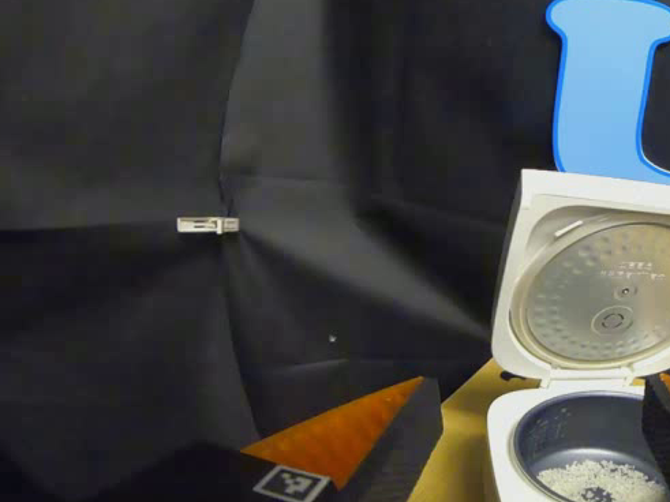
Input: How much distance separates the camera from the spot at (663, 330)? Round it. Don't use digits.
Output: Thirty-five centimetres
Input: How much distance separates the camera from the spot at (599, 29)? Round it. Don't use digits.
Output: Thirty-eight centimetres
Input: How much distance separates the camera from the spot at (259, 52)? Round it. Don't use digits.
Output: Sixty-four centimetres
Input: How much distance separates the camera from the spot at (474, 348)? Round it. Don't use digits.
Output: Seventy-seven centimetres
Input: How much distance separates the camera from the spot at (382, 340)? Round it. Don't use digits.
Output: Eighty-two centimetres
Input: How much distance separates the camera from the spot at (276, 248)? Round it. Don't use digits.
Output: Seventy-four centimetres
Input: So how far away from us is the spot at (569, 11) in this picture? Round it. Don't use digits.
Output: Thirty-nine centimetres
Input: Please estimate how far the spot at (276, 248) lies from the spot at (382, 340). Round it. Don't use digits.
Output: Twenty-seven centimetres
